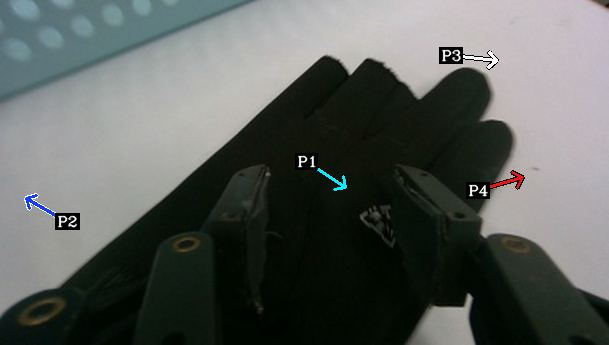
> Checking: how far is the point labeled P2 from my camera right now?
The point labeled P2 sits about 13.6 cm away.
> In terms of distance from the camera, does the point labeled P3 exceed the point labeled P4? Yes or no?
Yes.
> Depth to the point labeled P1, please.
About 12.0 cm from the camera.
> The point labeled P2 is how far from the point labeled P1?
approx 13.8 cm
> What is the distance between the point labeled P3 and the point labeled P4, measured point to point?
roughly 7.3 cm
